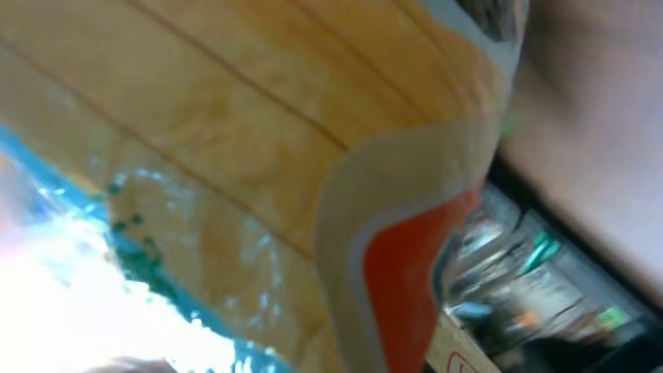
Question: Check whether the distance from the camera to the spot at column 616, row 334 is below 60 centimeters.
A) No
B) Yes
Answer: B)

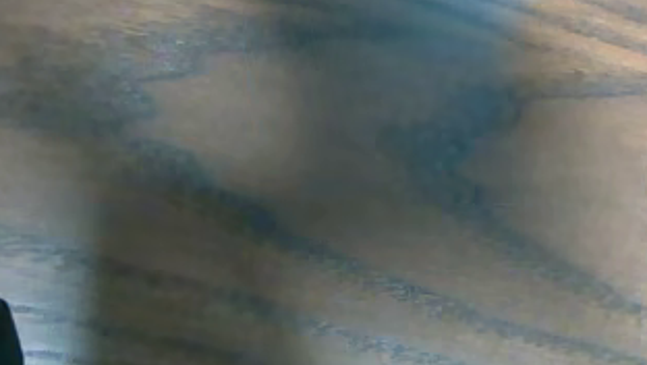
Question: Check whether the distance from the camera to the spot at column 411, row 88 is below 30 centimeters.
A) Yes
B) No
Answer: A)

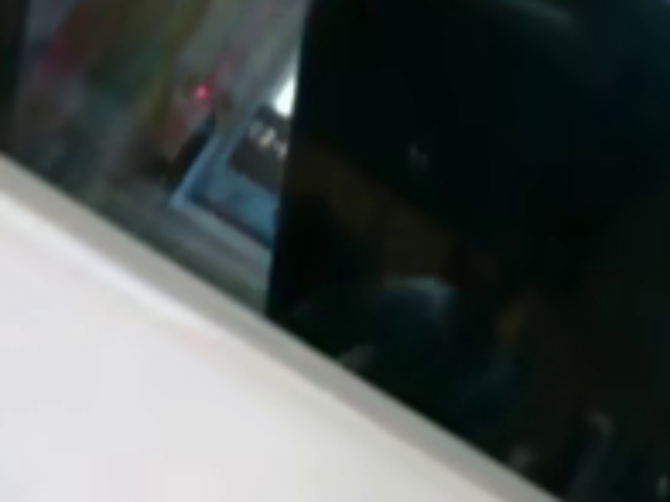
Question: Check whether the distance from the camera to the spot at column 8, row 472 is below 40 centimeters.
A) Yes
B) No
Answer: B)

